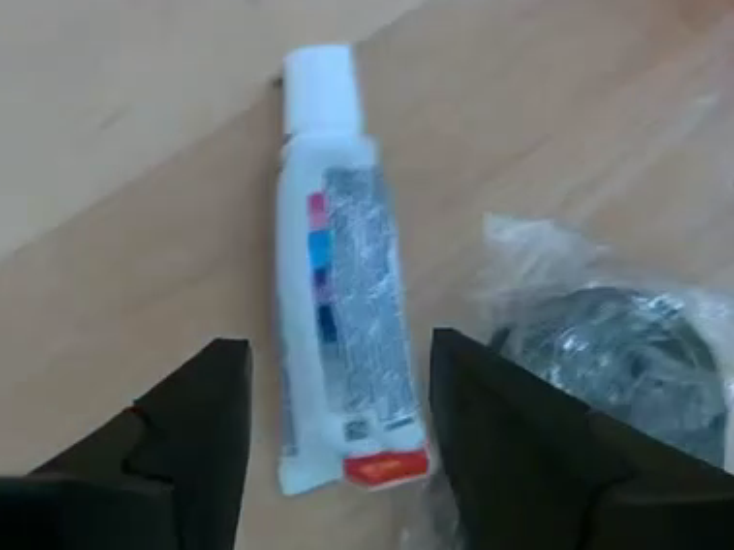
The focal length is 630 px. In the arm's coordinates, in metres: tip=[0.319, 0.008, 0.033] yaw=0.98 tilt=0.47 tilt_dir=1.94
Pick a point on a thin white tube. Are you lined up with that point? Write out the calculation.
Thin white tube: at (332, 254)
Spot straight below the gripper: (290, 332)
Offset right in the image ≈ 0.009 m
Offset up in the image ≈ 0.018 m
Image right, in the arm's axes = (cos(yaw), sin(yaw)) = (cos(0.98), sin(0.98)) = (0.557, 0.830)
Image up, in the arm's axes = (-sin(yaw), cos(yaw)) = (-0.830, 0.557)
Move = offset right × image right + offset up × image up = 0.009 × (0.557, 0.830) + 0.018 × (-0.830, 0.557) = (-0.010, 0.017) m
Target = tip + move = (0.319, 0.008) + (-0.010, 0.017) = (0.309, 0.025) m
Length of the move = √((-0.010)² + 0.017²) = 0.01972 m
Lined up (within 0.02 m)? 0.01972 < 0.02, so yes
